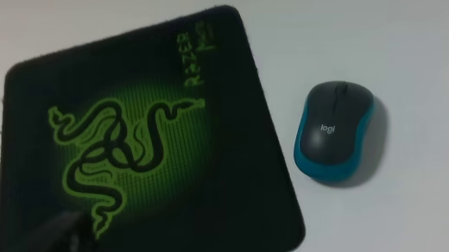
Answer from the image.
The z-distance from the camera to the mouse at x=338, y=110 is 41.2 cm.
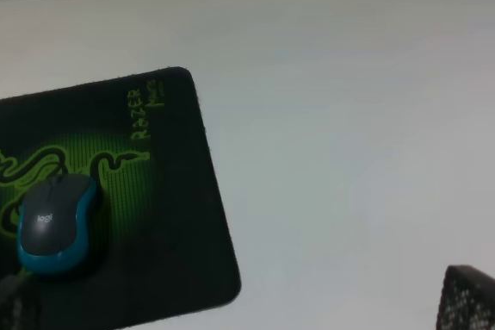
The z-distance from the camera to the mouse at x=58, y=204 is 40.4 cm.
